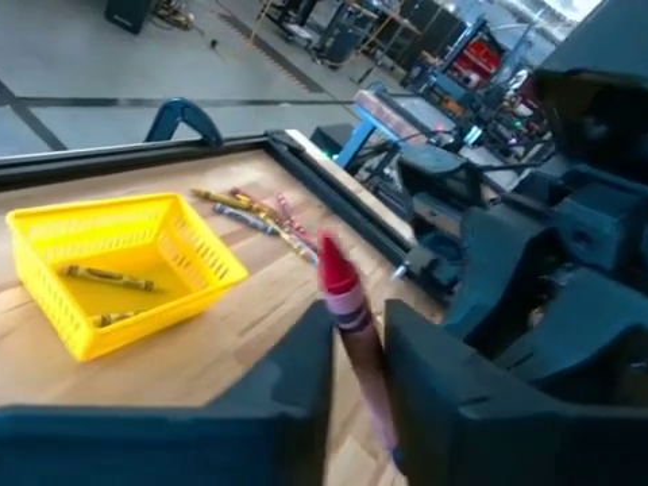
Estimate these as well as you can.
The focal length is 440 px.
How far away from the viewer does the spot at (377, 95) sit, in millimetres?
1781
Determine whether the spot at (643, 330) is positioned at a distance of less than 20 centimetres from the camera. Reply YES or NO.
YES
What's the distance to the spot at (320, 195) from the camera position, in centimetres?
73.1
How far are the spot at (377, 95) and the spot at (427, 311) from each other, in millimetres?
1330
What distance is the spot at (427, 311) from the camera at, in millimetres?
653
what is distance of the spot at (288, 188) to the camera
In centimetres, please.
69.2
